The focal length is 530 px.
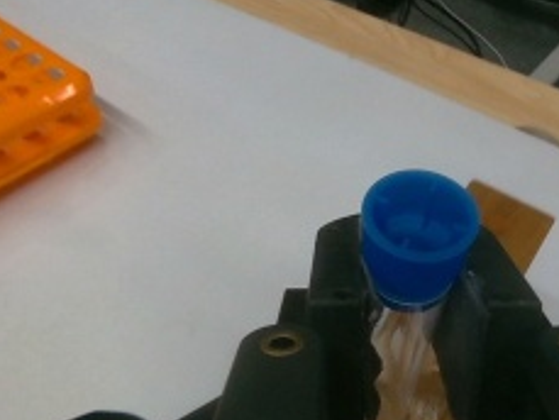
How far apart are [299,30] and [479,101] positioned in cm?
17.4

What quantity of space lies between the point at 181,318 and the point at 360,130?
17.3 centimetres

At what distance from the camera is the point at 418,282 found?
79 mm

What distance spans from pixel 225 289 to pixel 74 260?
0.272 ft

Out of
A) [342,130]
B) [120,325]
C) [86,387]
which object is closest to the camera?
[86,387]

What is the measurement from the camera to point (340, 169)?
0.331m

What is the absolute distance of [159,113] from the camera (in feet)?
1.230

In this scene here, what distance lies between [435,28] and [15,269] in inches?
63.85

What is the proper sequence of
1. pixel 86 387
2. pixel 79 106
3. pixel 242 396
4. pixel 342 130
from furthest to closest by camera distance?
1. pixel 342 130
2. pixel 79 106
3. pixel 86 387
4. pixel 242 396

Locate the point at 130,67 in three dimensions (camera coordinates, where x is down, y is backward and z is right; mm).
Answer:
(-105, -414, -108)

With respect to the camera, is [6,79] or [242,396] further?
[6,79]

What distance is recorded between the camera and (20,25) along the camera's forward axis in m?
0.455

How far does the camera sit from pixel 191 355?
0.252 meters

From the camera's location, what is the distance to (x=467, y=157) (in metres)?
0.334

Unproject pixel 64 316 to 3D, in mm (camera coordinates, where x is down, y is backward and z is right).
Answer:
(52, -271, -103)

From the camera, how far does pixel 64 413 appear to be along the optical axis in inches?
9.33

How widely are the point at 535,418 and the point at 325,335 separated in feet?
0.102

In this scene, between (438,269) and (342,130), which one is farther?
(342,130)

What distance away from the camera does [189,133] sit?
361mm

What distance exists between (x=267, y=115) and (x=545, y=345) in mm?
318

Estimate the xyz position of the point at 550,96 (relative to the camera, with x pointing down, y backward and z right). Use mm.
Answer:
(-92, -409, 220)

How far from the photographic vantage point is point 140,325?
264mm
